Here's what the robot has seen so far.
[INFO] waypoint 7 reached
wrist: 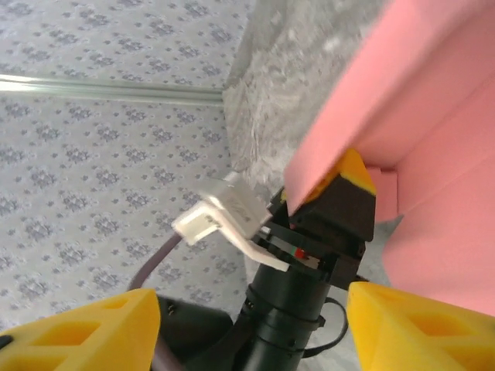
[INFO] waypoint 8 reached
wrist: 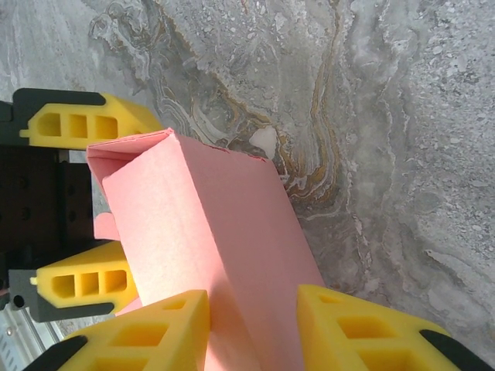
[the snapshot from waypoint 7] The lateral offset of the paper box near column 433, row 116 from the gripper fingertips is 128 mm to the right.
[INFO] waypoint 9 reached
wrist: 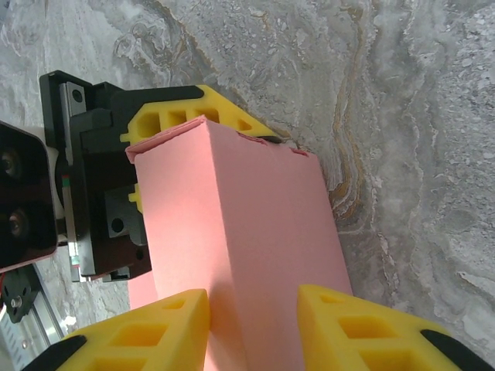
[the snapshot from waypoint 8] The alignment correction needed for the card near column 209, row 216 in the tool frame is 14 mm to the left and 21 mm up.
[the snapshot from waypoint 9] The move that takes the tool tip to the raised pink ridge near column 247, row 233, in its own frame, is 1 mm to the left, 15 mm up and 15 mm forward.
